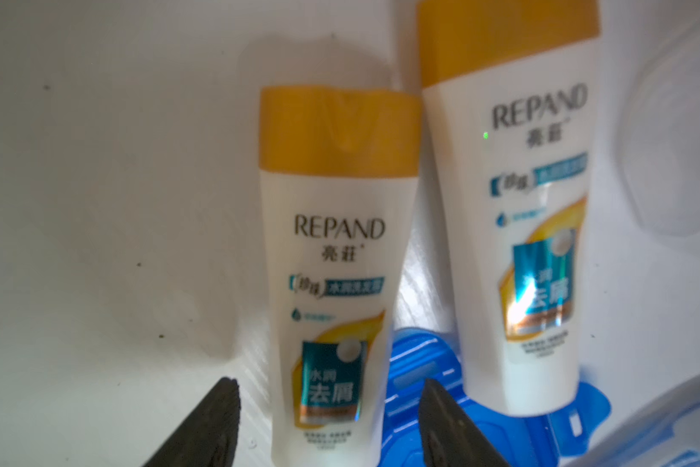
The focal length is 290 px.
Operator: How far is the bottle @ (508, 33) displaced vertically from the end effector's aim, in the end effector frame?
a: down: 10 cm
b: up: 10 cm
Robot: b: up: 10 cm
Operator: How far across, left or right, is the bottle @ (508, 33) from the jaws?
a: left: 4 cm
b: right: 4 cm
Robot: b: right: 4 cm
